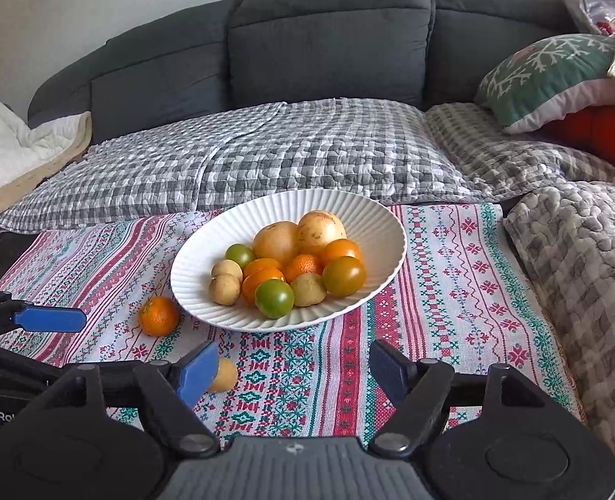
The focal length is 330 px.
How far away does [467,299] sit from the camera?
0.838 ft

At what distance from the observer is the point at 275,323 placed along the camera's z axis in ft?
0.723

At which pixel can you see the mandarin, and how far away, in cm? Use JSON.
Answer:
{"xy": [158, 316], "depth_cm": 26.3}

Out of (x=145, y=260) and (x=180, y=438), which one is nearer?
(x=180, y=438)

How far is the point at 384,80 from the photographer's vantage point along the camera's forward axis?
29.65 inches

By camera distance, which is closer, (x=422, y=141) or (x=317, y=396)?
(x=317, y=396)

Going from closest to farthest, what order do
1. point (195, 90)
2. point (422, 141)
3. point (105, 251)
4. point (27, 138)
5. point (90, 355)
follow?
1. point (90, 355)
2. point (105, 251)
3. point (422, 141)
4. point (195, 90)
5. point (27, 138)

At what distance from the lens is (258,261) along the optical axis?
0.287 meters

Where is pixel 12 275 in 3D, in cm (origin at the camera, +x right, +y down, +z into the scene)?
(-52.6, 3.6, 41.6)

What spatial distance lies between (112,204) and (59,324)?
0.350 metres

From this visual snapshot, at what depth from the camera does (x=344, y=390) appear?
0.208 meters

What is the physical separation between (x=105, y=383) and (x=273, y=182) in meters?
0.382

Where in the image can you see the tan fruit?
(225,375)

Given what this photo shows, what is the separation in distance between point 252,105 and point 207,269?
28.81 inches

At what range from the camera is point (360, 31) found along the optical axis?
2.346 ft

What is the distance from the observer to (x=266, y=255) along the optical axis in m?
0.296

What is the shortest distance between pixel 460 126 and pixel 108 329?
65.8 cm

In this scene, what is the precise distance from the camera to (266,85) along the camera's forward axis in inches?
33.16

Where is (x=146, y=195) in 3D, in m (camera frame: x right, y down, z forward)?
(-0.246, -0.087, 0.465)
